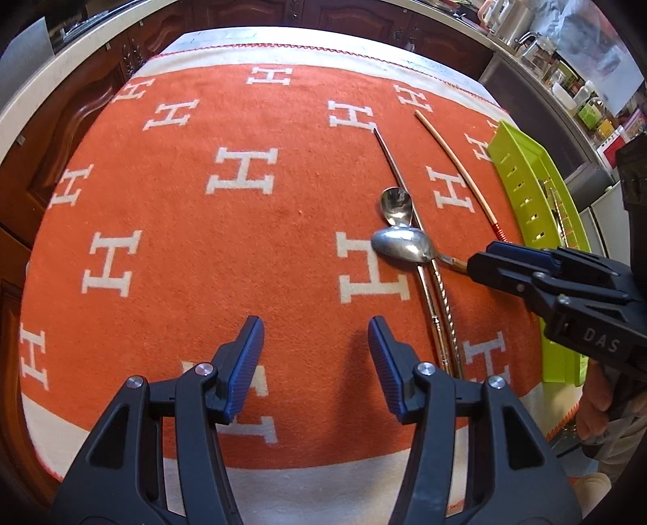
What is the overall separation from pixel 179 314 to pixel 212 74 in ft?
0.864

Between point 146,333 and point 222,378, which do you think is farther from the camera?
point 146,333

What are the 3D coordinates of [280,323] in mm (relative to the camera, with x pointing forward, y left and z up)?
(130, 20, -37)

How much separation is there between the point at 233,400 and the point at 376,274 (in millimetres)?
109

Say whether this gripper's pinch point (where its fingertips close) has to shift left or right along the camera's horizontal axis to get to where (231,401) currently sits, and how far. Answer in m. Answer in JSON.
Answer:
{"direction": "left", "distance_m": 0.027}

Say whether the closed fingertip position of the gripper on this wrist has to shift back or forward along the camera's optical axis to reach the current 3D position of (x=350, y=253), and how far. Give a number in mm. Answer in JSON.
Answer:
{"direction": "forward", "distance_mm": 22}

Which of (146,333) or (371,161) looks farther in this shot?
(371,161)

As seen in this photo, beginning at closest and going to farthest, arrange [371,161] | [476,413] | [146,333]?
[476,413], [146,333], [371,161]

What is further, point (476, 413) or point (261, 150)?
point (261, 150)

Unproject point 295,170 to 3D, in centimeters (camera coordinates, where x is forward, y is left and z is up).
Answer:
(17.1, 1.5, 6.0)

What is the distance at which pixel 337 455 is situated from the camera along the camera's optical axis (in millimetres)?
104

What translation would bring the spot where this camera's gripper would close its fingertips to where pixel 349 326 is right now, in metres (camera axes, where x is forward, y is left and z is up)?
(0.004, -0.019, -0.006)

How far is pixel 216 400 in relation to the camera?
0.066 meters

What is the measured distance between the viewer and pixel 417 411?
6.4 centimetres

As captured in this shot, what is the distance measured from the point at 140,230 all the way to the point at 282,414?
0.469ft

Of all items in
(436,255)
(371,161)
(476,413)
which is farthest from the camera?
(371,161)

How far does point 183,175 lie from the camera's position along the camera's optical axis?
6.11 inches

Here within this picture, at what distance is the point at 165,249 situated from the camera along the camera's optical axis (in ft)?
0.439

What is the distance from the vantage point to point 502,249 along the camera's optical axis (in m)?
0.141

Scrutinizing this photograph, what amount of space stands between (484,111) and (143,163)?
0.480m

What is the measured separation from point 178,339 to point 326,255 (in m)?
0.100

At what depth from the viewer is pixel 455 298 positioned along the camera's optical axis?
0.153 m

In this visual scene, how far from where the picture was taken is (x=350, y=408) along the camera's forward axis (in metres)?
0.117

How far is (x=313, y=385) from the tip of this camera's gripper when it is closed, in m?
0.036

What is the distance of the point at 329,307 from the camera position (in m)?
0.138

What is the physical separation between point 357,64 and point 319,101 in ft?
0.441

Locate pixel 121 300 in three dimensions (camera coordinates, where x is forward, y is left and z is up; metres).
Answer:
(0.116, 0.119, -0.028)
